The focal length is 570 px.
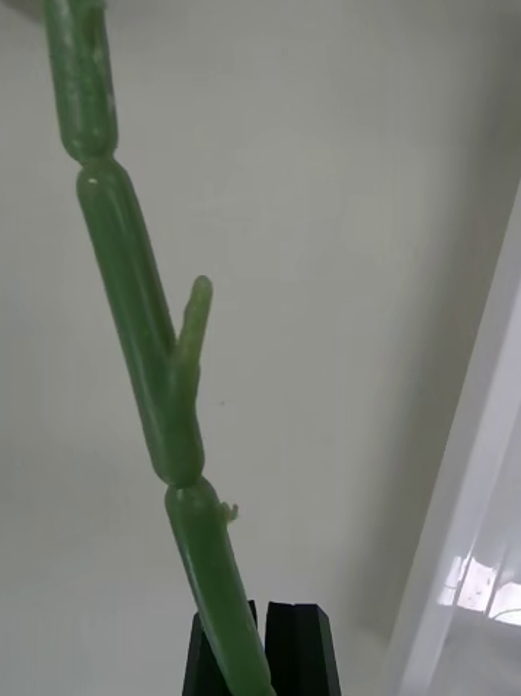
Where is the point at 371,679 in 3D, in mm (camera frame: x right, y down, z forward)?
(57, 169, 294)

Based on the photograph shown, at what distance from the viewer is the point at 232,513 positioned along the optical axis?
0.913 ft

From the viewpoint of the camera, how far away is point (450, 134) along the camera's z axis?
0.23m

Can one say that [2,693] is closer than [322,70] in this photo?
No

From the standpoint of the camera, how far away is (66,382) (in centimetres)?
28.3

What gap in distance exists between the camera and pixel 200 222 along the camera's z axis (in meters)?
0.25

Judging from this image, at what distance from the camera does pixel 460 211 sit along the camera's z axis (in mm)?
233

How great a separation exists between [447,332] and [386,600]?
136 millimetres

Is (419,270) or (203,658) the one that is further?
(419,270)

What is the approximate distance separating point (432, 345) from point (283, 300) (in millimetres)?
68

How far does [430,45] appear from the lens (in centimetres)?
22.0

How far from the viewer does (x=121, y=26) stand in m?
0.24

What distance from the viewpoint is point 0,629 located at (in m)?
0.33

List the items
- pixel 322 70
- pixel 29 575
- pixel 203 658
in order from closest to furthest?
pixel 203 658
pixel 322 70
pixel 29 575

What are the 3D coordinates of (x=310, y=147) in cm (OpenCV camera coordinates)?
(2.1, -8.4, 23.7)

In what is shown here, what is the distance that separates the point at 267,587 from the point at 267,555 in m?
0.02

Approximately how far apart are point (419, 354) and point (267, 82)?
0.432 ft

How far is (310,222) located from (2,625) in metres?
0.29

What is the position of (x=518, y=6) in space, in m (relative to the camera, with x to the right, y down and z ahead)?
(0.097, -0.128, 0.212)

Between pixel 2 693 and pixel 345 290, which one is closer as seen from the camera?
pixel 345 290

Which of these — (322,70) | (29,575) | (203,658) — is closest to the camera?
(203,658)

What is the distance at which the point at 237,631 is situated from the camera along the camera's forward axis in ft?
0.27
